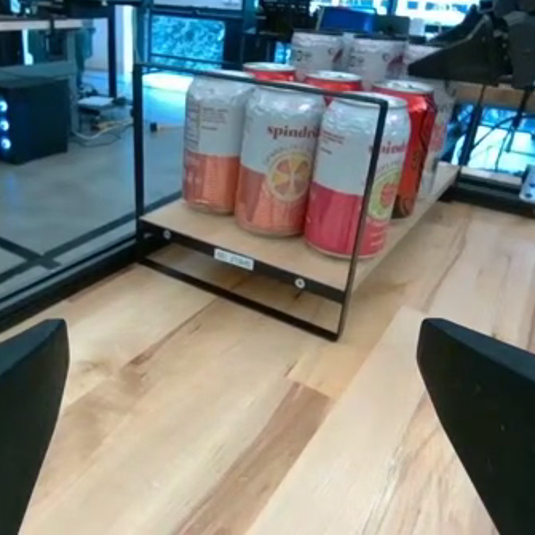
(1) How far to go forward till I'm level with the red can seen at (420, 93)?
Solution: 13.9 inches
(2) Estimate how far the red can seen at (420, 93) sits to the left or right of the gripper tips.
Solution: right: 6.9 inches
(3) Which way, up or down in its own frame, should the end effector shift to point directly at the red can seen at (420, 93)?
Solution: up
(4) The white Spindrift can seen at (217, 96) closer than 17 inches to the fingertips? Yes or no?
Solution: yes
